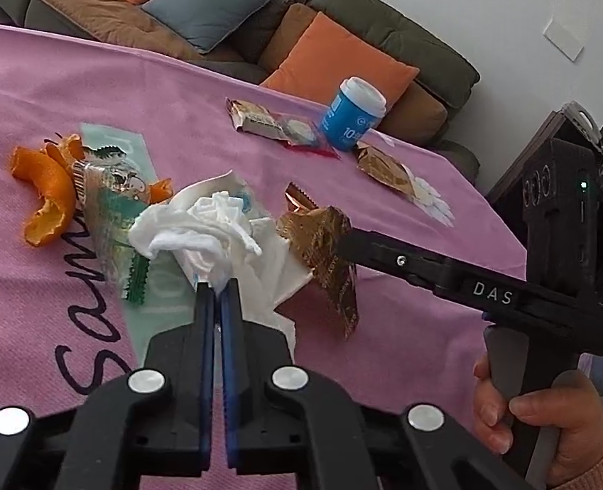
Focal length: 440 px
the spot at pixel column 113, row 229 distance from viewpoint: 0.192m
further back: the spot at pixel column 60, row 351 or the spot at pixel column 275, row 162: the spot at pixel column 275, row 162
3D dist the spot at pixel column 498, row 176 to the spot at pixel column 275, row 162: 1.487m
lens-to-spot at pixel column 102, row 211 distance: 0.191m
